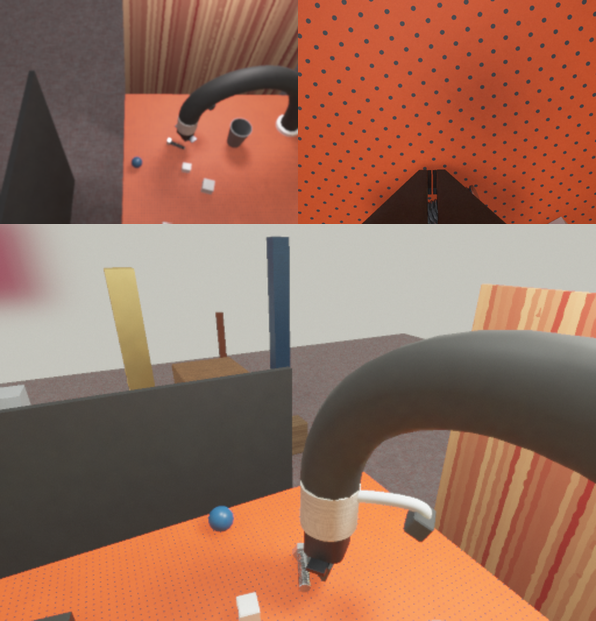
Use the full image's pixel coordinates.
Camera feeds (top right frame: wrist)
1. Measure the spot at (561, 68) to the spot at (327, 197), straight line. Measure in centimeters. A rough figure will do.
16 cm
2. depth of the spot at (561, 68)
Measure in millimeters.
138 mm
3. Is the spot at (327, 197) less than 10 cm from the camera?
nope
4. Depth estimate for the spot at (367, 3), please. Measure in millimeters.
116 mm
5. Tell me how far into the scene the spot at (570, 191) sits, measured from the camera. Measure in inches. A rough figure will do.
7 in
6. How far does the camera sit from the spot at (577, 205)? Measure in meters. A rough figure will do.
0.18 m
